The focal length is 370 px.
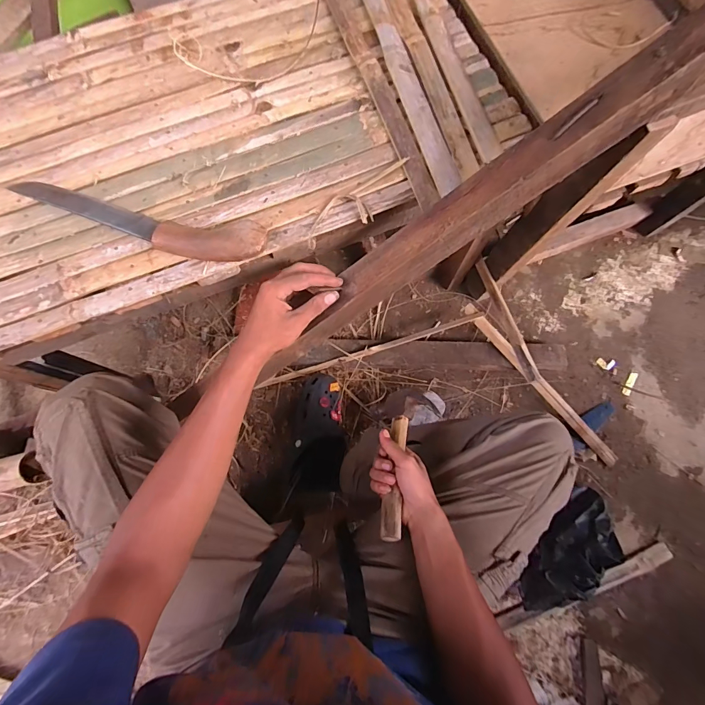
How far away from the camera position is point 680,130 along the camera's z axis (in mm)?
576

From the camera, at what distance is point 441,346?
84.4cm

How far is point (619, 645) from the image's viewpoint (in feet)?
2.334

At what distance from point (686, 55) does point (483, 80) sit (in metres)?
0.255

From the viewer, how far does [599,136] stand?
0.372m

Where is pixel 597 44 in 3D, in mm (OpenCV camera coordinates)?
(406, -511, 616)

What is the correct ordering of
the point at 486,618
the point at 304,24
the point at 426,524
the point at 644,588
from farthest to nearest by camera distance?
the point at 644,588 → the point at 304,24 → the point at 426,524 → the point at 486,618

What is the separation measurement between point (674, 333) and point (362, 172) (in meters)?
0.847

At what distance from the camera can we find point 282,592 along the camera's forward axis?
1.443ft

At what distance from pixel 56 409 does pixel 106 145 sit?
36.2cm

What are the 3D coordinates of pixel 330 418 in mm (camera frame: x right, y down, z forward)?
(-46, 138, 785)

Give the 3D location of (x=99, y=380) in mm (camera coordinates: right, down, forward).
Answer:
(-328, 36, 482)

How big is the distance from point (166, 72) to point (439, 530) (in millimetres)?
739

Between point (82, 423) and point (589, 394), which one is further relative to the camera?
point (589, 394)

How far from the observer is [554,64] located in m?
0.599

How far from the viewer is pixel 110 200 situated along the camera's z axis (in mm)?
488

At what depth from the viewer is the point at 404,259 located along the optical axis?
436 mm

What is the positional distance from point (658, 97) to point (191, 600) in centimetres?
73.3

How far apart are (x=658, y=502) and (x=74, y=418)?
105.0 cm

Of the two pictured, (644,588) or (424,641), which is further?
(644,588)

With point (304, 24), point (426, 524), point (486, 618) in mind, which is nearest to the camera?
point (486, 618)

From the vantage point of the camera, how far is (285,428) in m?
0.856

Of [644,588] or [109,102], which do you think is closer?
[109,102]
